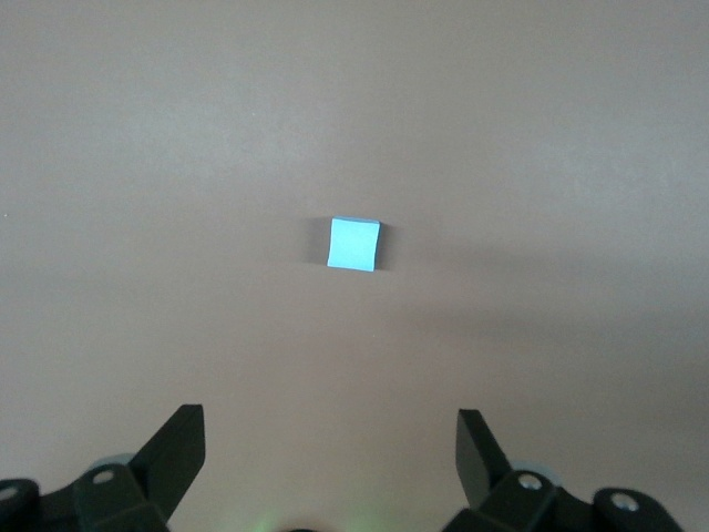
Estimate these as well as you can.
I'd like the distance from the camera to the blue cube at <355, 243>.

About 0.547 metres

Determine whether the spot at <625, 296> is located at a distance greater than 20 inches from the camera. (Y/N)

Y

